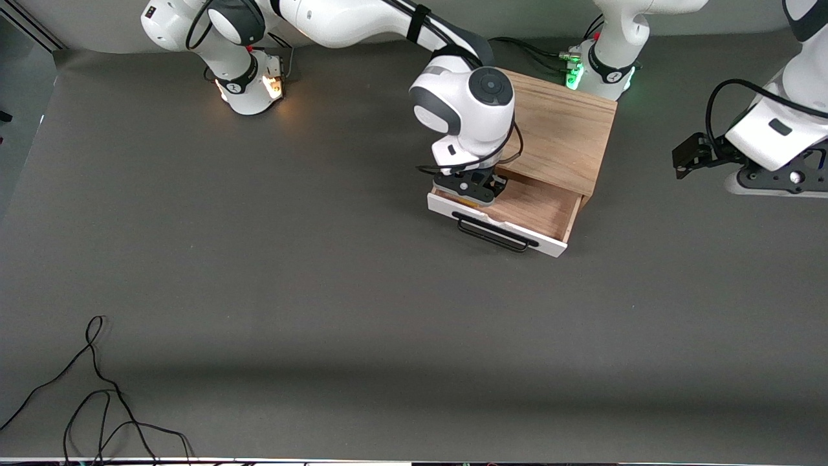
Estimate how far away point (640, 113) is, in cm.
121.3
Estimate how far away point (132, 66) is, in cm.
136.1
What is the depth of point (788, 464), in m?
0.895
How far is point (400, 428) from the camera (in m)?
0.950
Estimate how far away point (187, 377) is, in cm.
100.6
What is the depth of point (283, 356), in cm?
101.8
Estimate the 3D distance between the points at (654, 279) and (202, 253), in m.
1.163
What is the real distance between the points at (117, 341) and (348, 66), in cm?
98.7
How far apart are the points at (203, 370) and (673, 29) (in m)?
1.642
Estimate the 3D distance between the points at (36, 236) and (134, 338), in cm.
44.7
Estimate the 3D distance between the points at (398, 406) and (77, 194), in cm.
108.0
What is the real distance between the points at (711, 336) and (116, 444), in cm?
139.4
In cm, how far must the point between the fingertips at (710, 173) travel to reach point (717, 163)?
7.6
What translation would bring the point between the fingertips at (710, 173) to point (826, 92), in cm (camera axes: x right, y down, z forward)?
-6.0, -4.3, -24.2
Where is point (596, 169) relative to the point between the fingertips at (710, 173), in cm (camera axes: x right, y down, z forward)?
-5.2, -4.8, 27.9
